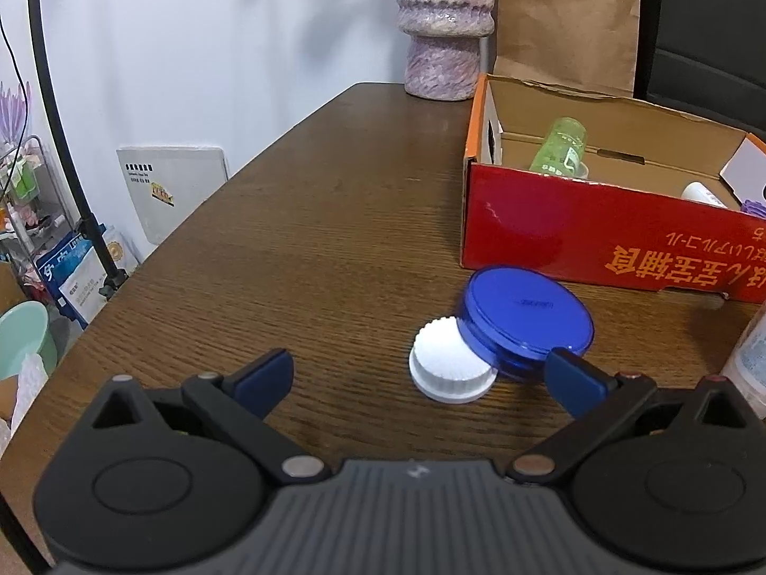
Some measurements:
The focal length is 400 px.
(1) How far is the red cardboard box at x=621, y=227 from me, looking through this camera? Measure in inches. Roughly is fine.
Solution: ~8 inches
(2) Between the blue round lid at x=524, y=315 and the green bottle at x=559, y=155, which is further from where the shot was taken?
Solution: The green bottle
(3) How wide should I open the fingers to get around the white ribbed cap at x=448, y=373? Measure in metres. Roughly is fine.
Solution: ~0.04 metres
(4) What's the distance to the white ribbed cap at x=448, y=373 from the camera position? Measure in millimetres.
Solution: ~159 millimetres
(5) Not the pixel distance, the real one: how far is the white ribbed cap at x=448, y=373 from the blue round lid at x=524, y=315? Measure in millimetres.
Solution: ~43 millimetres
